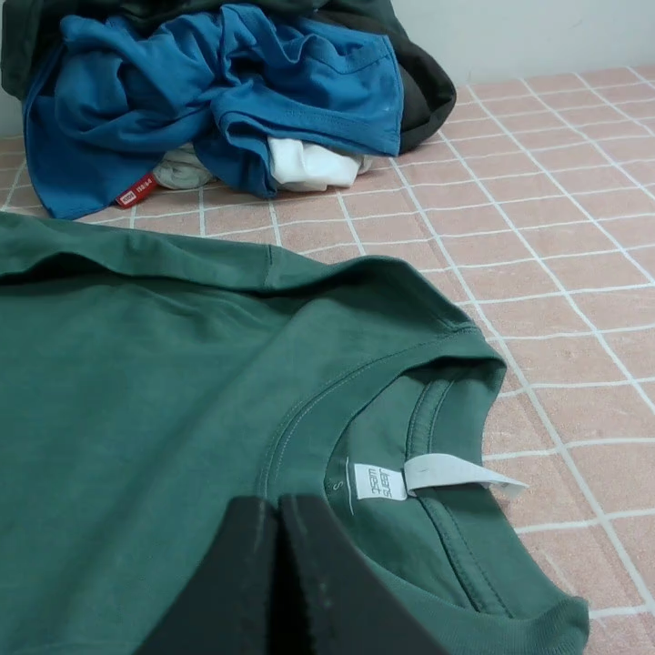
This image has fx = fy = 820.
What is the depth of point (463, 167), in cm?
60.3
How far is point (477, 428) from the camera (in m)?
0.36
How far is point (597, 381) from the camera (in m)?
0.38
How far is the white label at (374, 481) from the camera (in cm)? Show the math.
Real size: about 2.0 cm
Edges: (355, 481), (403, 483)
Apparent size = sqrt((403 - 355)^2 + (483 - 481)^2) = 48 px
Depth = focal length * real size / apparent size = 820 * 2.0 / 48 = 34.2 cm
